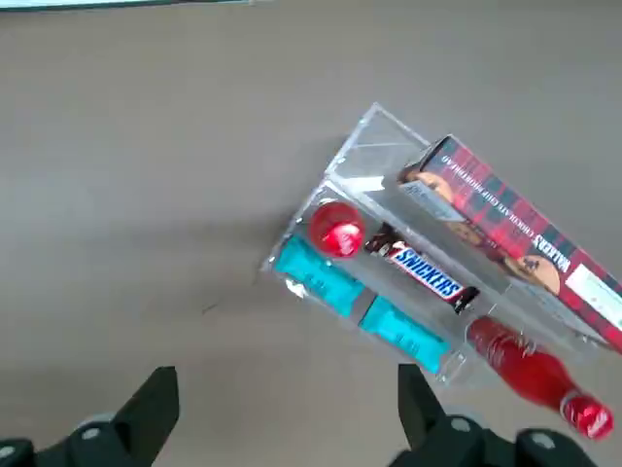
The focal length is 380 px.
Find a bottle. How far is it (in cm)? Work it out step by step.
Location: (536, 375)
Endpoints: (526, 398), (555, 357)
Size in the image = sqrt((555 - 526)**2 + (398 - 357)**2) = 50 px
Physical size ~ 4.6 cm
Depth = focal length * physical size / size in the image = 380 * 4.6 / 50 = 35.0 cm
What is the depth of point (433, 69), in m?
0.505
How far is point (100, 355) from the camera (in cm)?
54.7
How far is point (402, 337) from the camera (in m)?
0.501
